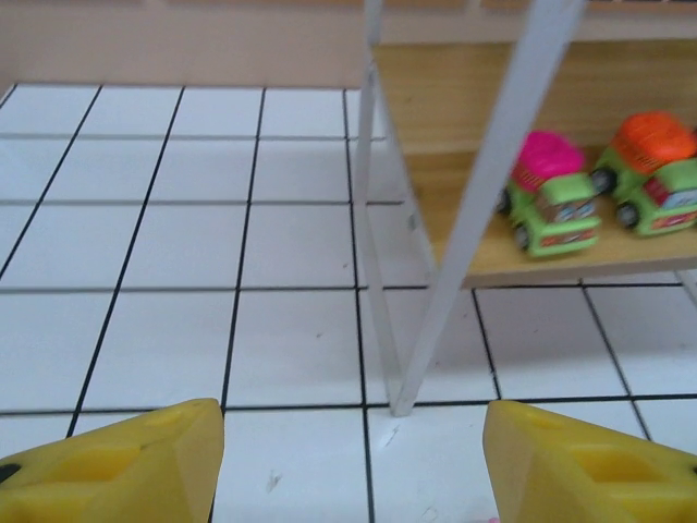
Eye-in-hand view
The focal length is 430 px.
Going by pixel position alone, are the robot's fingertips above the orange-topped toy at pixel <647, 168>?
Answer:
No.
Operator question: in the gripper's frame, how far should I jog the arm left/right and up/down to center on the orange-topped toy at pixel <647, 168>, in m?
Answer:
Go 0.130 metres to the right and 0.027 metres up.
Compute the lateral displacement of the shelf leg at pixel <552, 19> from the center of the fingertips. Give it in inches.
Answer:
Estimate: 1.7 inches to the right.
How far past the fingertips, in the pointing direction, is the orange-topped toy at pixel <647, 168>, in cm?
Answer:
11.8 centimetres ahead.
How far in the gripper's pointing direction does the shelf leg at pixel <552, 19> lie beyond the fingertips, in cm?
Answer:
Close to 3.8 centimetres.
